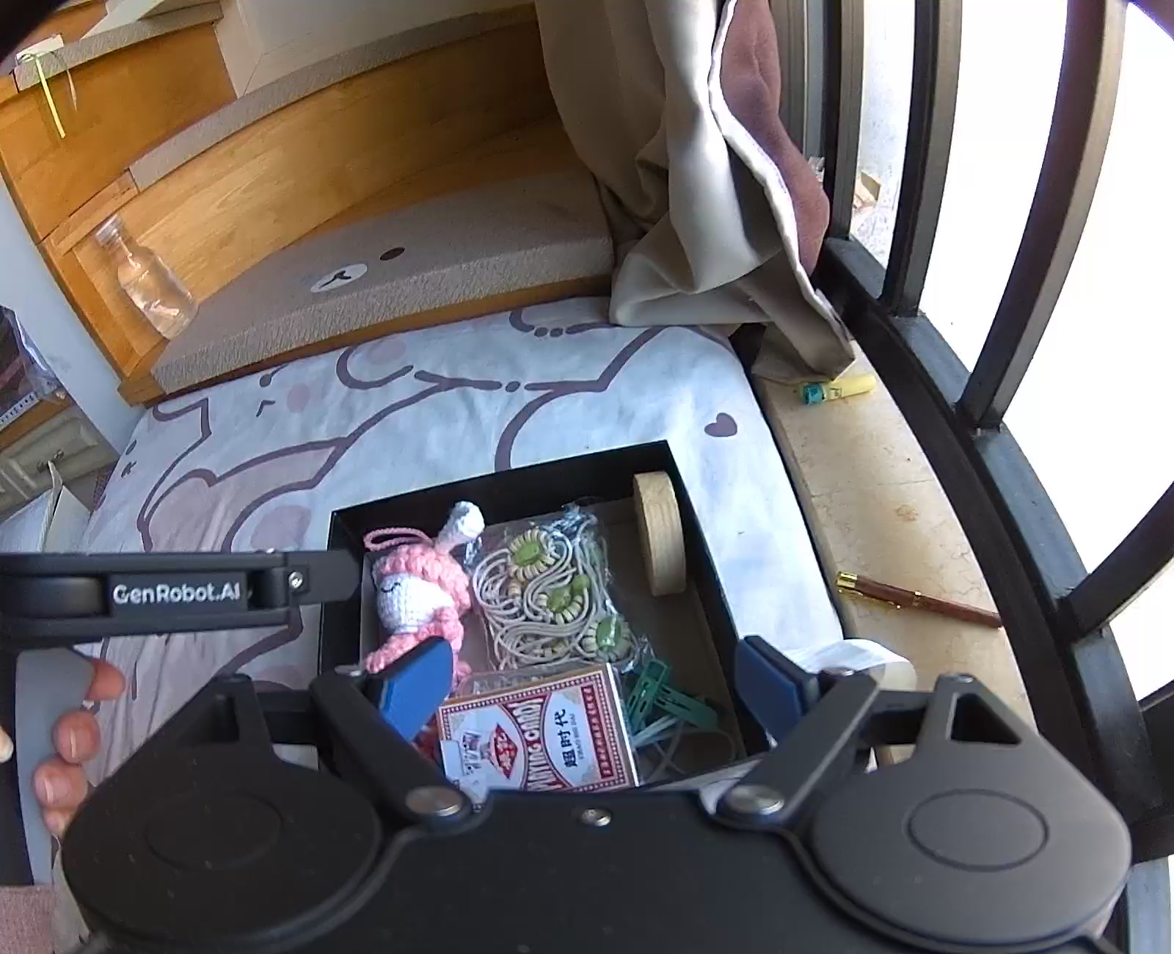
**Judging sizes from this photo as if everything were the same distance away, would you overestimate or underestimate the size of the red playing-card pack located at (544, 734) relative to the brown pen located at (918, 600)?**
overestimate

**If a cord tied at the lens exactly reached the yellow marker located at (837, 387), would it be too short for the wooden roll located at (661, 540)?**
no

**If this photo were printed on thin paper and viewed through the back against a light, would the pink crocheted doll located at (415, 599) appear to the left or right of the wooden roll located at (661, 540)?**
right

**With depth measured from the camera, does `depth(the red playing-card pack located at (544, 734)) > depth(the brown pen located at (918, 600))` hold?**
no

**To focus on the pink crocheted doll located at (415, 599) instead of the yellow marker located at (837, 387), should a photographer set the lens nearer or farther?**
nearer

